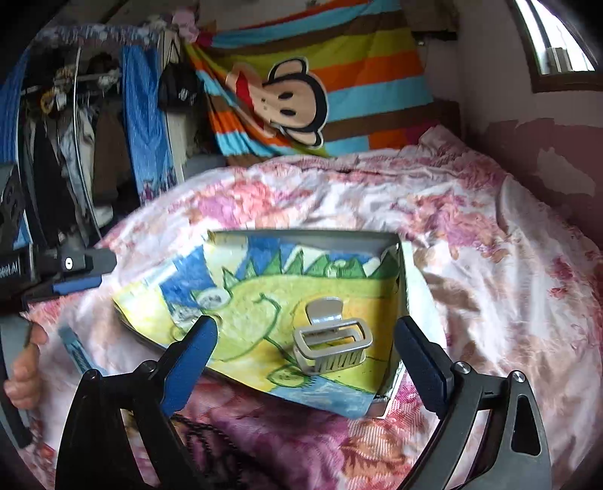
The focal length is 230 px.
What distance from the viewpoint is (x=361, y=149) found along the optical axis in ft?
4.51

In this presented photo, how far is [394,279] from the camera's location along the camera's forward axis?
0.26 m

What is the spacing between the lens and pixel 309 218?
1.697 ft

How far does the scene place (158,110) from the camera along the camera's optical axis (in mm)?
956

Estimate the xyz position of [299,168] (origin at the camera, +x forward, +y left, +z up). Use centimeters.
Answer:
(114.2, 1.9, 44.3)

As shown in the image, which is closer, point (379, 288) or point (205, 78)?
point (379, 288)

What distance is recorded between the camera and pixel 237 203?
22.75 inches

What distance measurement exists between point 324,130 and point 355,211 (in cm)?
105.5

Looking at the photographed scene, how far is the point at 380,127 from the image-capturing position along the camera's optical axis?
4.238ft

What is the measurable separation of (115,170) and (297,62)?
1.27m

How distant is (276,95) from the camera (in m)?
1.29

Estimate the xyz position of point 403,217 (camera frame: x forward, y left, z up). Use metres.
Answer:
(0.483, -0.226, 0.084)

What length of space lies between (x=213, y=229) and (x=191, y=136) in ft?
4.47

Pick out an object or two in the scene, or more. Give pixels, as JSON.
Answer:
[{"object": "blue watch strap", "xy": [75, 350]}]

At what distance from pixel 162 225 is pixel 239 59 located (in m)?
1.43

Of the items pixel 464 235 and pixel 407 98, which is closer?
pixel 464 235

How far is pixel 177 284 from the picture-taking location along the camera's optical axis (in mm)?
327

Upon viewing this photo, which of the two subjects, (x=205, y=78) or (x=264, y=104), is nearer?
(x=205, y=78)
